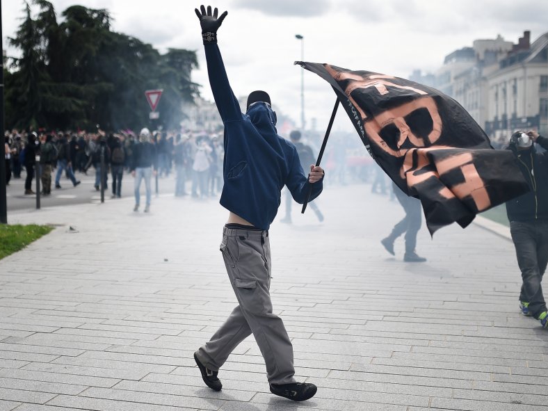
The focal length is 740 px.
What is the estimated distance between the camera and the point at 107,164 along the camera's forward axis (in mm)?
25824

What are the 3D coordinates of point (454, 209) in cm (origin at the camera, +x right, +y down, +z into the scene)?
(87, 2, 355)

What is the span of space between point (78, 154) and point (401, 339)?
3240cm

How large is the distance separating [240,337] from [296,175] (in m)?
1.06

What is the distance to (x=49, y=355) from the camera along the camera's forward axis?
5.28m

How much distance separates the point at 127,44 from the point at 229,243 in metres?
56.2

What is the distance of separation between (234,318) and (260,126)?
1.18m

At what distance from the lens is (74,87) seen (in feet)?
174

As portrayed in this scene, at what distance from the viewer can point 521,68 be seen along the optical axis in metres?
78.1

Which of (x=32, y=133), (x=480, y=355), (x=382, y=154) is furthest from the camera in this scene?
(x=32, y=133)

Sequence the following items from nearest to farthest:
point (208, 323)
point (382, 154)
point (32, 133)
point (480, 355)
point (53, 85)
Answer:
1. point (382, 154)
2. point (480, 355)
3. point (208, 323)
4. point (32, 133)
5. point (53, 85)

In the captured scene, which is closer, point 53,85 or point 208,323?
point 208,323

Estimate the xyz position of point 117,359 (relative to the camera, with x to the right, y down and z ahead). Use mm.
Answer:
(-1096, 1075, 5192)

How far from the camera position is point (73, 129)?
5329 centimetres

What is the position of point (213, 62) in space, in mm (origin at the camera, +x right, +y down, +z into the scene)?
(-343, -808, 4171)

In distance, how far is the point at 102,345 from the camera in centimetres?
557

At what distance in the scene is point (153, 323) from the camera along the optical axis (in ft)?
20.7

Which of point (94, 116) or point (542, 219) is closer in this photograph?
point (542, 219)

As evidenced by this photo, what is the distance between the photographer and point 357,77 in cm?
451

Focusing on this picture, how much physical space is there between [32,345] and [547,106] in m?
77.0

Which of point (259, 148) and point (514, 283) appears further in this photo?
point (514, 283)

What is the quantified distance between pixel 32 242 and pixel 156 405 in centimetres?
755

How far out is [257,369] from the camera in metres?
5.00
